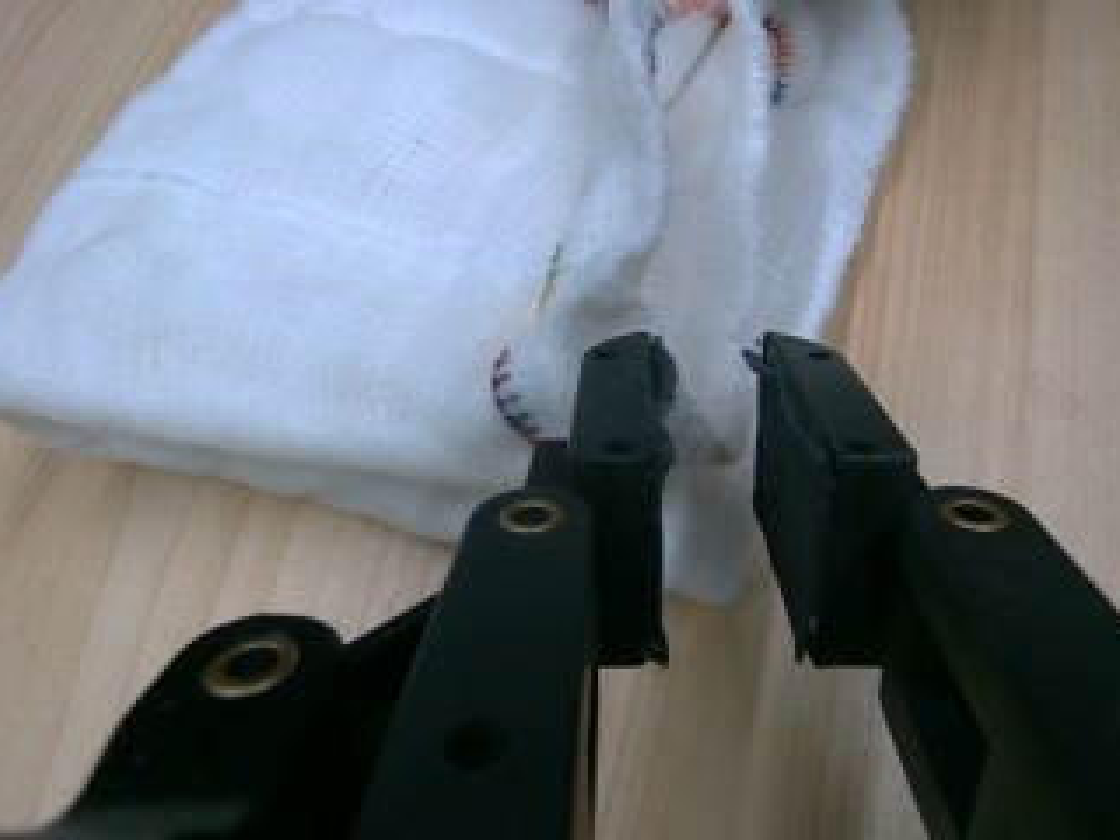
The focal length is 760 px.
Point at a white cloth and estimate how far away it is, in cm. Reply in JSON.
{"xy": [414, 194], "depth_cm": 12.7}
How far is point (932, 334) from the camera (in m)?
0.140
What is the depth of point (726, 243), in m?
0.110
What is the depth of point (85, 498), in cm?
14.3
